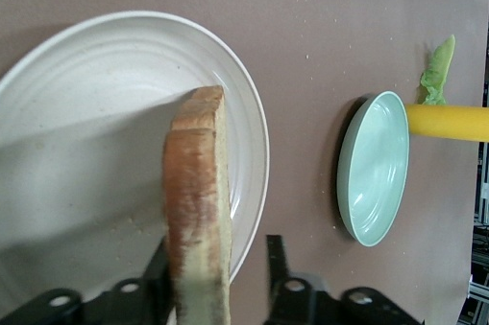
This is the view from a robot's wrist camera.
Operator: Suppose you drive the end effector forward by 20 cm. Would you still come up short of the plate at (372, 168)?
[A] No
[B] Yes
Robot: B
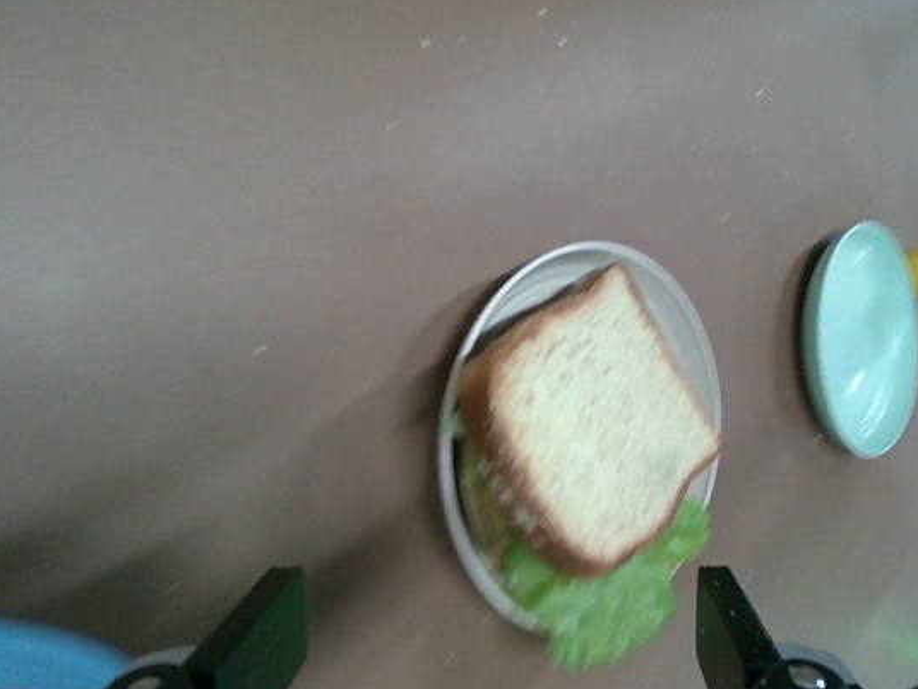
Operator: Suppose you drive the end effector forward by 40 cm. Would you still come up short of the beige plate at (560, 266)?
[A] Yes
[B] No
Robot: B
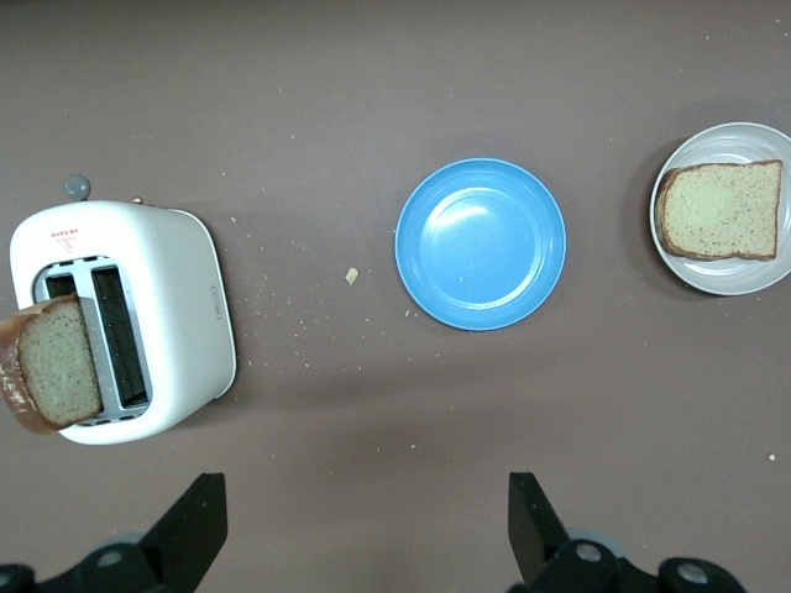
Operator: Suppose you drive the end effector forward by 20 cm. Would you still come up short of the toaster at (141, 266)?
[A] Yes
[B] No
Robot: A
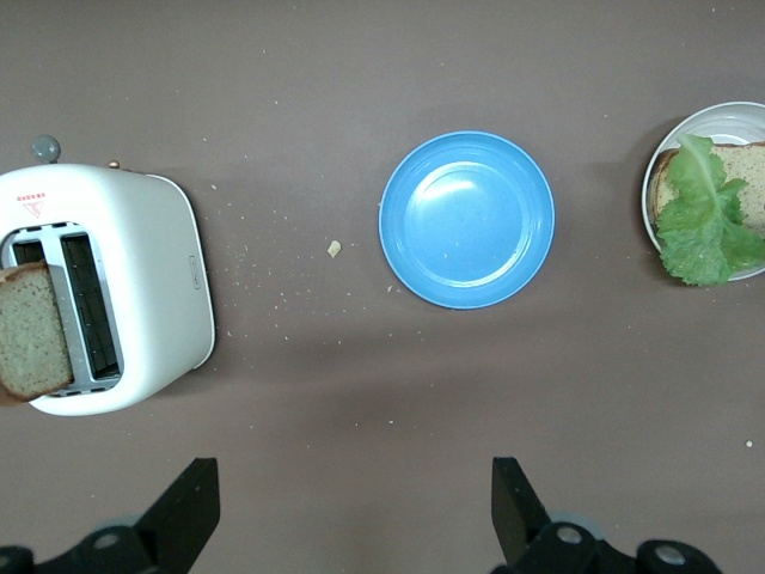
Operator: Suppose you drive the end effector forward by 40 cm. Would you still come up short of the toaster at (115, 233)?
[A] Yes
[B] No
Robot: B
